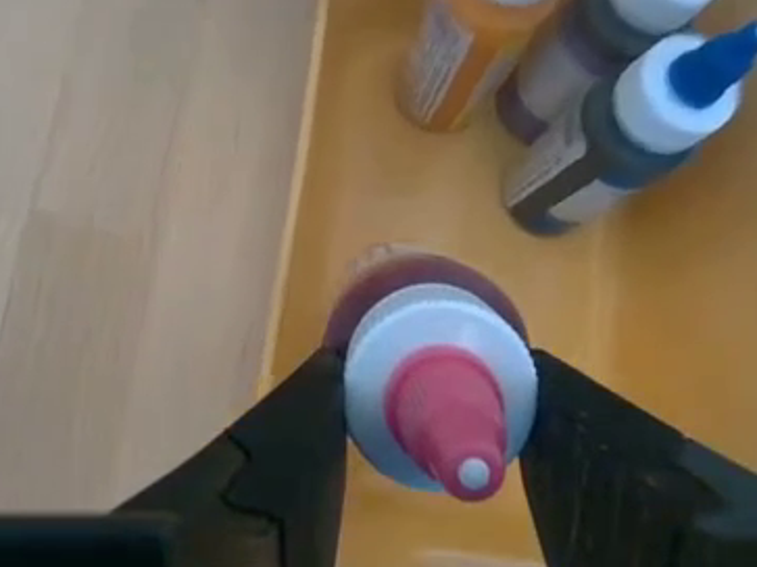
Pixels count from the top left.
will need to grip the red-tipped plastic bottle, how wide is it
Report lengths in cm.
2.6 centimetres
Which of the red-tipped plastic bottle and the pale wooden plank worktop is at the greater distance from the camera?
the pale wooden plank worktop
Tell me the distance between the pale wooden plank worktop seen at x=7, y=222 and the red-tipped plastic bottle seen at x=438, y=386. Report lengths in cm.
20.6 centimetres
